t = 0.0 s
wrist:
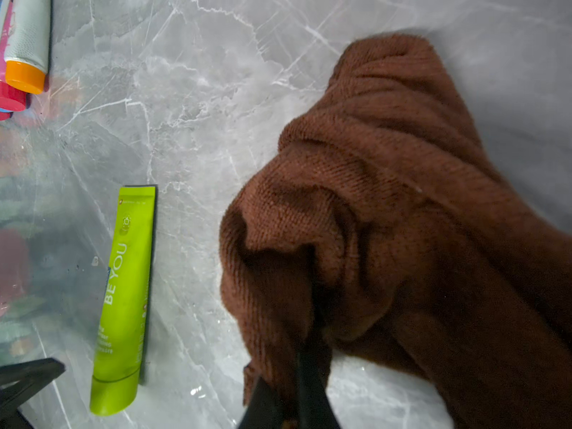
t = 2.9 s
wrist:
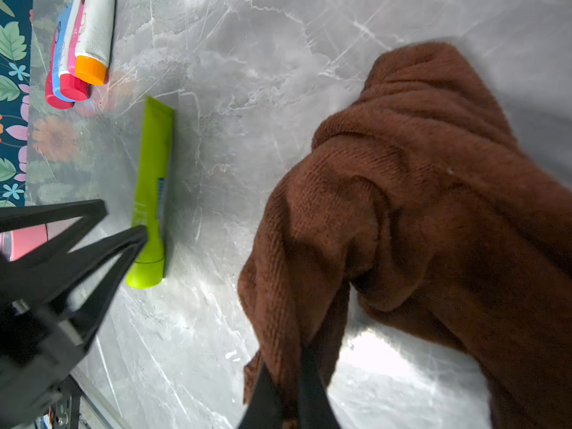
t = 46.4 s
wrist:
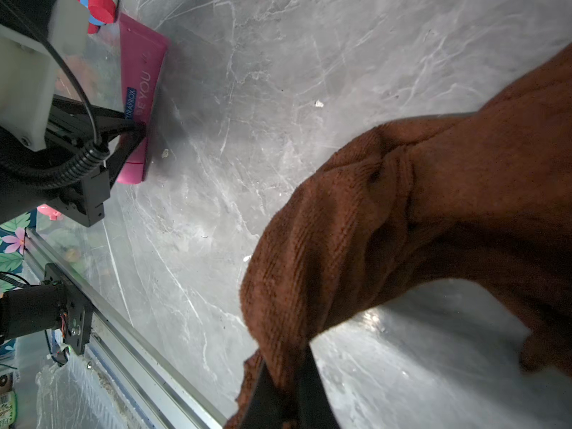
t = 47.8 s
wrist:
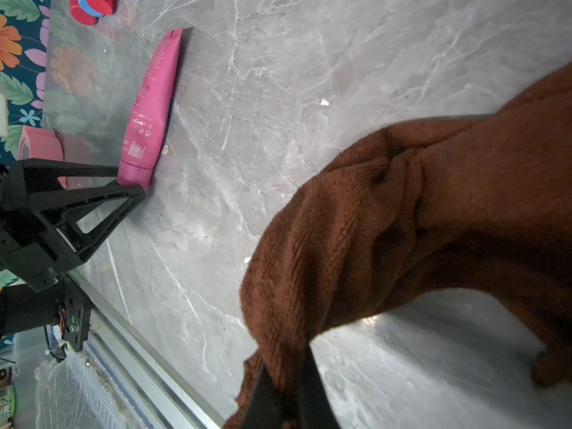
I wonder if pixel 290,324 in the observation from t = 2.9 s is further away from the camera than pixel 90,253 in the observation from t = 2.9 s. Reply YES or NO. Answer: NO.
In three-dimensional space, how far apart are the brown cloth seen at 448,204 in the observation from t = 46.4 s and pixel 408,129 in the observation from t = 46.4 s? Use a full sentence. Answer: As the crow flies, the brown cloth seen at 448,204 in the observation from t = 46.4 s to pixel 408,129 in the observation from t = 46.4 s is 0.040 metres.
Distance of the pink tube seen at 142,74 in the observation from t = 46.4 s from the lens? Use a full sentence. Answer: From the lens, the pink tube seen at 142,74 in the observation from t = 46.4 s is about 0.237 metres away.
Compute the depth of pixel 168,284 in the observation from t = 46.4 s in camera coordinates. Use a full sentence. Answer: Seen from the camera, pixel 168,284 in the observation from t = 46.4 s lies at a depth of 0.242 metres.
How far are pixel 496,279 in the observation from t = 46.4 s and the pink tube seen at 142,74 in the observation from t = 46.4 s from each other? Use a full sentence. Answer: In the real scene, pixel 496,279 in the observation from t = 46.4 s and the pink tube seen at 142,74 in the observation from t = 46.4 s are separated by 0.311 metres, point to point.
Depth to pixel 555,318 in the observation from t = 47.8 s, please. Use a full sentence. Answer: The camera's distance to pixel 555,318 in the observation from t = 47.8 s comes out to 0.094 metres.
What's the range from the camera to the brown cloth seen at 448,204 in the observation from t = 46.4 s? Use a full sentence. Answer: The depth at the brown cloth seen at 448,204 in the observation from t = 46.4 s is 0.102 metres.
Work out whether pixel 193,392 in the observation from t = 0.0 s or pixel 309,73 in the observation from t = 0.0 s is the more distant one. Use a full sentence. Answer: For pixel 193,392 in the observation from t = 0.0 s versus pixel 309,73 in the observation from t = 0.0 s, the deeper object is pixel 193,392 in the observation from t = 0.0 s.
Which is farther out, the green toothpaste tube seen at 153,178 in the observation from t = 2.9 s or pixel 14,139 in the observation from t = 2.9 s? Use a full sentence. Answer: Comparing how far the green toothpaste tube seen at 153,178 in the observation from t = 2.9 s and pixel 14,139 in the observation from t = 2.9 s are from the camera, the farther is pixel 14,139 in the observation from t = 2.9 s.
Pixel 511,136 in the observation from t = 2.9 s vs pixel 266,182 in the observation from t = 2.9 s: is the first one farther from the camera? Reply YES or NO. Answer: NO.
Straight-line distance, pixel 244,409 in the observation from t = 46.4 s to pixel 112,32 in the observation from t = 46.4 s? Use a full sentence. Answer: Pixel 244,409 in the observation from t = 46.4 s and pixel 112,32 in the observation from t = 46.4 s are 0.456 metres apart.
